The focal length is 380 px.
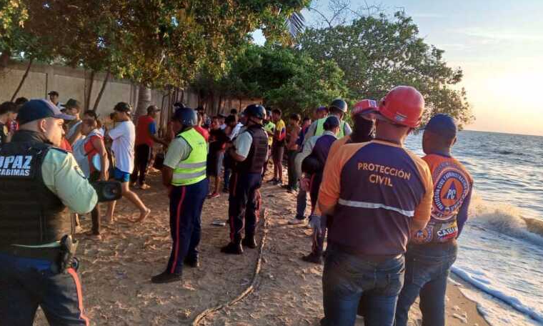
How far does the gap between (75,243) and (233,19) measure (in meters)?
5.48

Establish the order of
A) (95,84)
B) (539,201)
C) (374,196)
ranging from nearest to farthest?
(374,196), (95,84), (539,201)

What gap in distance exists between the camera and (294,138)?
939cm

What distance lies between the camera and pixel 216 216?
6931mm

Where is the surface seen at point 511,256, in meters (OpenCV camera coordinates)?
(5.19, 2.01, 8.24)

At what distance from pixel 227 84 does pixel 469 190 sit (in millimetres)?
16661

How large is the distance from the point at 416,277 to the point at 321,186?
108cm

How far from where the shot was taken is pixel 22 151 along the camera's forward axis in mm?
2060

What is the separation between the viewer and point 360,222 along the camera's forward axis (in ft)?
6.80

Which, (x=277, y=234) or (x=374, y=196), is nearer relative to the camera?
(x=374, y=196)

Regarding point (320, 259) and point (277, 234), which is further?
point (277, 234)

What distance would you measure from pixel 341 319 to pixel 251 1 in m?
5.58

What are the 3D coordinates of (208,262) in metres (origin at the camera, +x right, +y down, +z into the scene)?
(-0.80, 1.26, 4.84)

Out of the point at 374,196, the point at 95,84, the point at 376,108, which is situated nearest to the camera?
the point at 374,196

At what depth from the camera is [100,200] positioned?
2295 mm

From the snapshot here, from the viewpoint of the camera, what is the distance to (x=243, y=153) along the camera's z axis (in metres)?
4.82

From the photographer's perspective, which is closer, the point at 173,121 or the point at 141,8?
the point at 173,121

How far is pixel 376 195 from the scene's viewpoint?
6.67 feet

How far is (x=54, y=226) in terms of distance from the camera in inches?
84.0

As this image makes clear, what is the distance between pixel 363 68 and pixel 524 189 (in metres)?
10.6

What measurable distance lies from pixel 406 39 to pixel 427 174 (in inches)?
642

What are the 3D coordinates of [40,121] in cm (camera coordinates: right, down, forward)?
(-133, -24, 220)

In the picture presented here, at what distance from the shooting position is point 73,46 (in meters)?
7.34
